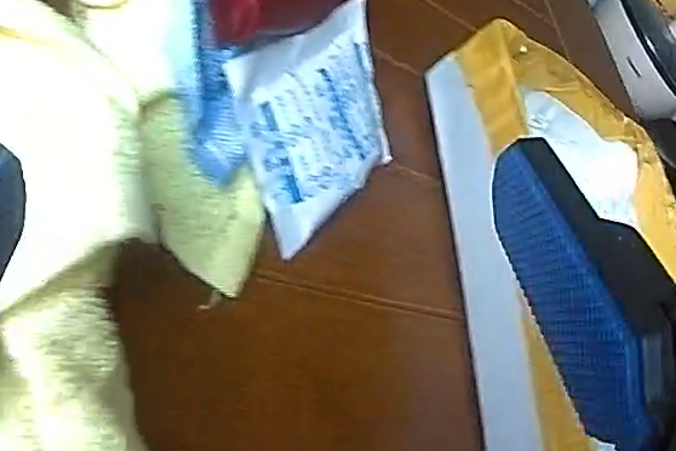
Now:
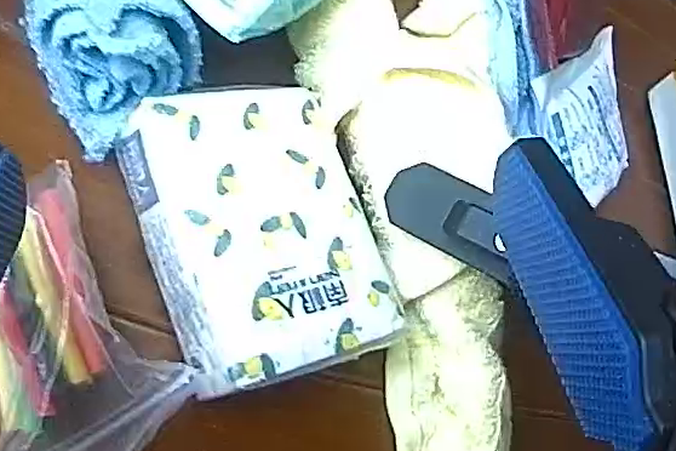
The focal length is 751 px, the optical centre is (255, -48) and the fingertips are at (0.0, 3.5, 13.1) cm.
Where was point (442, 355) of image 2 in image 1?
[36, 408]
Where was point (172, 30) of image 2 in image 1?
out of view
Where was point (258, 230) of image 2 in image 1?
out of view
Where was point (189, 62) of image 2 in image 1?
out of view
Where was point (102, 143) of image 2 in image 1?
out of view
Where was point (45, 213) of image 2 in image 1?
out of view
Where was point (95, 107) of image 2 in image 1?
out of view
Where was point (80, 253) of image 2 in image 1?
out of view
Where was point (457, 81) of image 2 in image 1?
[61, 62]
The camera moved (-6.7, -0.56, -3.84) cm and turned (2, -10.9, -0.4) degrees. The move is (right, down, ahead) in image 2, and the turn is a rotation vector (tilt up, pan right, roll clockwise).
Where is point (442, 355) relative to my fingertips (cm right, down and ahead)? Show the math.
In image 1: (36, 408)
Lens distortion: too large to triangulate
Depth by eye: about 17.1 cm
Right of the camera: about 4.9 cm
Down from the camera: about 10.5 cm
Offset = (right, down, depth) - fingertips = (4.9, 10.5, 17.1) - (0.0, 3.5, 13.1) = (4.9, 7.0, 4.0) cm
Between the fingers? no
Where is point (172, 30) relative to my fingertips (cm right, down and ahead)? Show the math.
In image 1: out of view, so can't triangulate
Depth by eye: about 18.4 cm
Right of the camera = (x - centre x) * depth / focal length = (172 - 255) * 18.4 / 751 = -2.0 cm
Down from the camera = (y - centre y) * depth / focal length = (30 - (-48)) * 18.4 / 751 = 1.9 cm
Offset = (right, down, depth) - fingertips = (-2.0, 1.9, 18.4) - (0.0, 3.5, 13.1) = (-2.0, -1.6, 5.3) cm
Between the fingers? no
